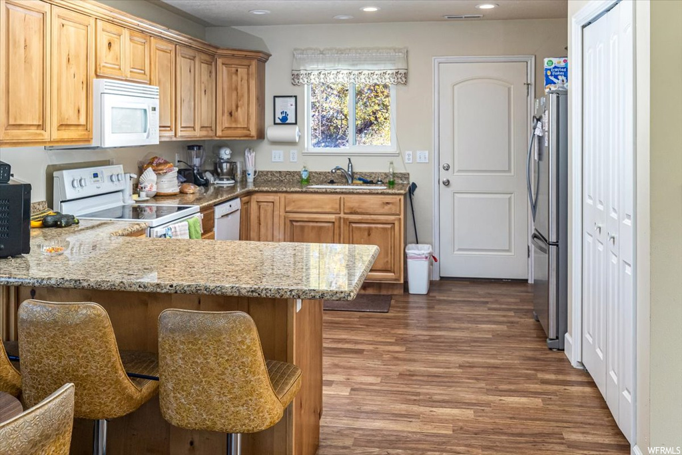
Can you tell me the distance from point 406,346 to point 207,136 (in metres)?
2.60

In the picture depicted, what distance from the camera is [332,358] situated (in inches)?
156

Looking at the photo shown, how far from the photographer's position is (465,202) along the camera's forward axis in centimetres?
614

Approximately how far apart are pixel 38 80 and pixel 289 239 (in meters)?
2.78

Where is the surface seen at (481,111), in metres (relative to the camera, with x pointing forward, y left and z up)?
(6.05, -1.25, 1.04)

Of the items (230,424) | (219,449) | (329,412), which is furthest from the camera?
(329,412)

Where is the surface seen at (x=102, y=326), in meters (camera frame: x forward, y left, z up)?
(1.93, 0.68, -0.28)

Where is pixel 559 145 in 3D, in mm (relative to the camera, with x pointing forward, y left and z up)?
(3994, -1286, 483)

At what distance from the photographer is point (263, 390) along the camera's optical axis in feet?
6.27

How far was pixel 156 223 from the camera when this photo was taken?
3896mm

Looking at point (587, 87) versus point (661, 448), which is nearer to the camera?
point (661, 448)

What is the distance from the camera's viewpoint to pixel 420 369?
3777mm

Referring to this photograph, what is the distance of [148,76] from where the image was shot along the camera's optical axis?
453cm

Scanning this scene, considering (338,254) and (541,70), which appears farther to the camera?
(541,70)

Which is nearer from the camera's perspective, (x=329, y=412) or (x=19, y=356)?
(x=19, y=356)

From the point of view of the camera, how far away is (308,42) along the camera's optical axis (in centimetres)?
620

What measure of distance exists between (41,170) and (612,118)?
3.11 meters

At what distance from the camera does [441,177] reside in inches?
243

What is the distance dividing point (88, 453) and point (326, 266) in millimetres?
1106

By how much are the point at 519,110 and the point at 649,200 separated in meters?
3.69

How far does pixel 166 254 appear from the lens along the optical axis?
2662mm

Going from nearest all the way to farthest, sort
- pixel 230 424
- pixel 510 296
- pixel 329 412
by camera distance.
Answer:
pixel 230 424
pixel 329 412
pixel 510 296

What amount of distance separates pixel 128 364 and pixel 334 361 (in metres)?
1.88
